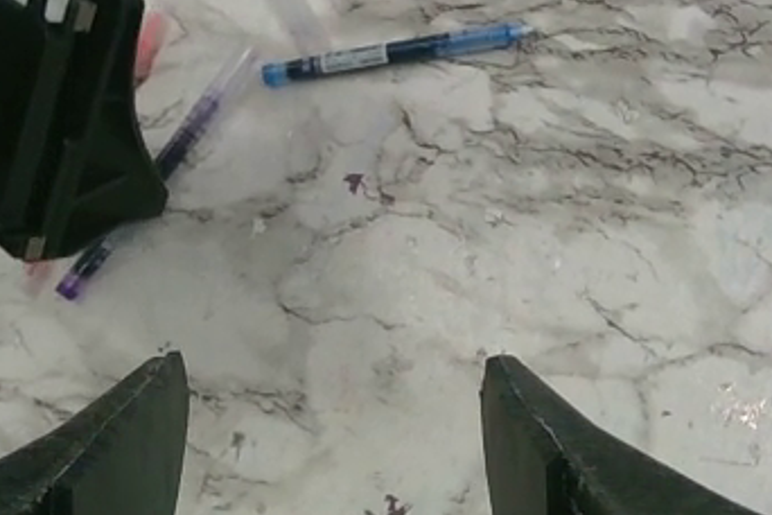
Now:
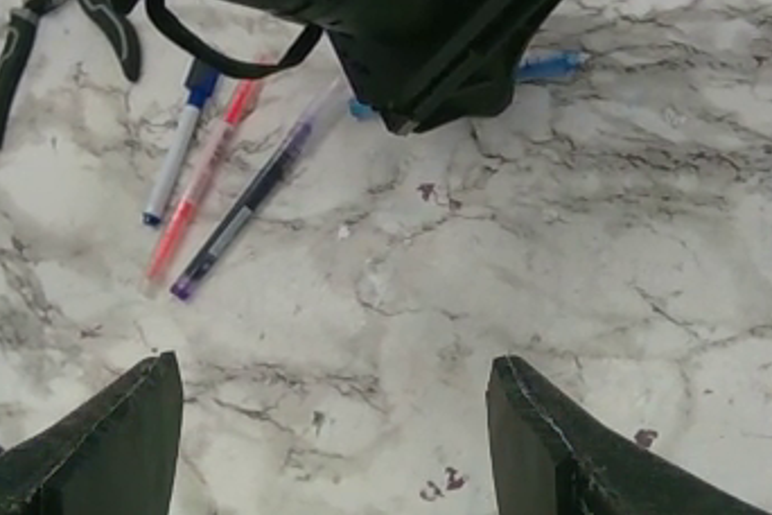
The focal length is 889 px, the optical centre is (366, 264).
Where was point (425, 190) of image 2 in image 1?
[352, 182]
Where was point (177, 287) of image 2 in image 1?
[63, 286]
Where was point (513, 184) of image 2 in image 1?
[452, 178]
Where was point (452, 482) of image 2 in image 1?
[393, 511]
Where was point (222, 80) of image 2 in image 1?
hidden
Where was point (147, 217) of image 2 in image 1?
hidden
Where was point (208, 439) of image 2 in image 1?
hidden
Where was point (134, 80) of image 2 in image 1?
out of view
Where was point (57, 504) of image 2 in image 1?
on the gripper
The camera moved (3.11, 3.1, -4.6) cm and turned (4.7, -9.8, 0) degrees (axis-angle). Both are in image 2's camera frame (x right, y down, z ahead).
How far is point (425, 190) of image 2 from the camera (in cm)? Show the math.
Match in image 1: (352, 182)
Lens distortion: small
Without the rotation = (352, 182) rotated by (-4.7, 9.8, 0) degrees = (505, 255)
Shift in x = 505 - 425 = 80 px
Pixels from centre = 505 - 366 = 139 px
Depth = (focal length × move right - pixels from centre × move ahead) / shift = (889 × 3.11 - 139 × (-4.6)) / 80 = (2764.79 - (-639.4)) / 80 = 3404.19 / 80 = 42.6 cm
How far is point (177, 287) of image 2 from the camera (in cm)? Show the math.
Match in image 1: (63, 286)
Lens distortion: small
Without the rotation = (63, 286) rotated by (-4.7, 9.8, 0) degrees = (224, 357)
Shift in y = 357 - 287 = 70 px
Pixels from centre = 357 - 264 = 93 px
Depth = (focal length × move down - pixels from centre × move ahead) / shift = (889 × 3.1 - 93 × (-4.6)) / 70 = (2755.9 - (-427.8)) / 70 = 3183.7 / 70 = 45.5 cm
